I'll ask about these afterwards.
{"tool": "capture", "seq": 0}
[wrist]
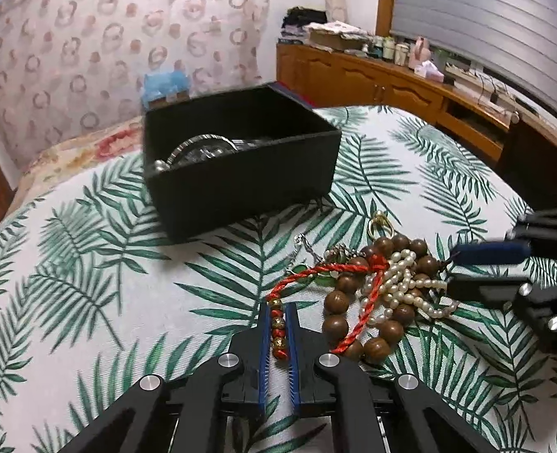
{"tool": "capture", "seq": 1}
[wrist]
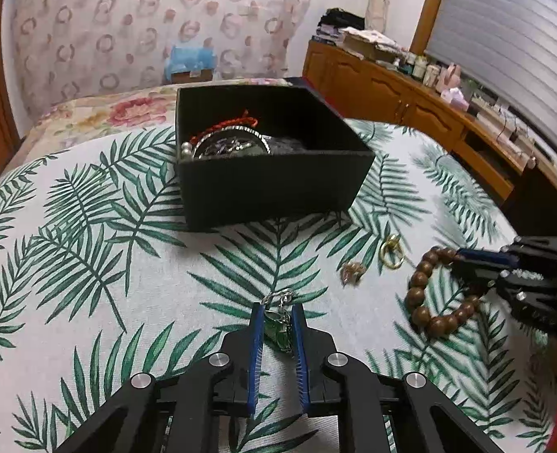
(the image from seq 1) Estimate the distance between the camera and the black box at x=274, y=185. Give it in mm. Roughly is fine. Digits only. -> 156
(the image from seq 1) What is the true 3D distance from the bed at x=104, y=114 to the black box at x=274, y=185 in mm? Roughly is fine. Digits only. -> 1109
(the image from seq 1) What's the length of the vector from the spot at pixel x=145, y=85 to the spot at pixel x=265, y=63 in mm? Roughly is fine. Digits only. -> 969
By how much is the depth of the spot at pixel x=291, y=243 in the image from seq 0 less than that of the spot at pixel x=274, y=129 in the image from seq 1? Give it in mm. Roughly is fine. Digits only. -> 87
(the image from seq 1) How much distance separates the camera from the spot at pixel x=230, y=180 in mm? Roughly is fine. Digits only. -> 142
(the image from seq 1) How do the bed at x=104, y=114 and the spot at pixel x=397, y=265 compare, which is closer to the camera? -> spot at pixel x=397, y=265
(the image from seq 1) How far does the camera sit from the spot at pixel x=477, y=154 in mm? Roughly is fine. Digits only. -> 910
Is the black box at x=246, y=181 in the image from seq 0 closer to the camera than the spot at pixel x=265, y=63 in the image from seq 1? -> Yep.
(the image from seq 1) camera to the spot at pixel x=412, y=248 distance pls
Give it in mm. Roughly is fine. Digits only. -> 190
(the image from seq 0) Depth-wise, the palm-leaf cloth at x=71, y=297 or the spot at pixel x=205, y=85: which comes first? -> palm-leaf cloth at x=71, y=297
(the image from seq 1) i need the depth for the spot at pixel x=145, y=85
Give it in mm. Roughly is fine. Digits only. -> 1538
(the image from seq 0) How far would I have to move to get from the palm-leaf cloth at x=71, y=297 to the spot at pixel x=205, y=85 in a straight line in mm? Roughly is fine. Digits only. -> 2072
